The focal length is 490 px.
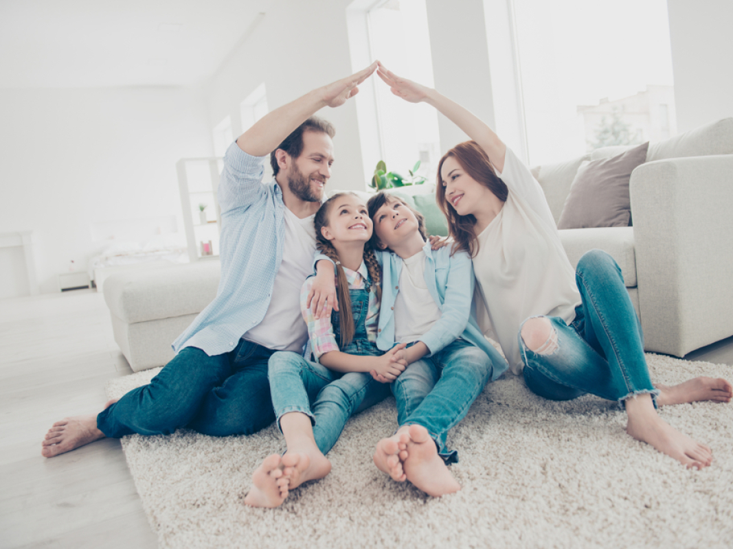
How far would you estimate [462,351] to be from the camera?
1237mm

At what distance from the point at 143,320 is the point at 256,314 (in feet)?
3.33

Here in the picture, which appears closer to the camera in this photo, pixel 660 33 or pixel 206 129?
pixel 660 33

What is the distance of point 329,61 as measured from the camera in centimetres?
461

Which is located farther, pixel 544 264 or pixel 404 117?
pixel 404 117

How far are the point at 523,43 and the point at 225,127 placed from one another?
651 centimetres

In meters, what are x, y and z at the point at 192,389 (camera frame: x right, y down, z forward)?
(-0.45, 0.30, 1.28)

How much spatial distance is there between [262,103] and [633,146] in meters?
5.78

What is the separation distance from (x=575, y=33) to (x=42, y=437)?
3.37 meters

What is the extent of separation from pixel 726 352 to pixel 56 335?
13.2ft

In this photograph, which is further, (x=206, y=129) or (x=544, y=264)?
(x=206, y=129)

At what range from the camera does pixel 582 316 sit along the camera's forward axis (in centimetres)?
121

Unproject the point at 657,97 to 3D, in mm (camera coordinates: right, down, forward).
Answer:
(1539, -937, 2550)

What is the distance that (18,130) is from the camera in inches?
310

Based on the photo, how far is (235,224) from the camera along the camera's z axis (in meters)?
1.45

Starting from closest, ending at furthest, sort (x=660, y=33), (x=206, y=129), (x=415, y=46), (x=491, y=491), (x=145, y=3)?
(x=491, y=491) → (x=660, y=33) → (x=415, y=46) → (x=145, y=3) → (x=206, y=129)

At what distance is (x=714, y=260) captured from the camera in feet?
4.88

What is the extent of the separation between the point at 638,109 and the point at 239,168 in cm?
237

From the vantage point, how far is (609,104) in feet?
9.36

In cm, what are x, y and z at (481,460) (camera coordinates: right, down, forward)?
(23, 38, 99)

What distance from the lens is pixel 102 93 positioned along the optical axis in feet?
27.3

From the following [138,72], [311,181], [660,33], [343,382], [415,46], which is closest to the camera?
[343,382]

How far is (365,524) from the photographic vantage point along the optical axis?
825 mm
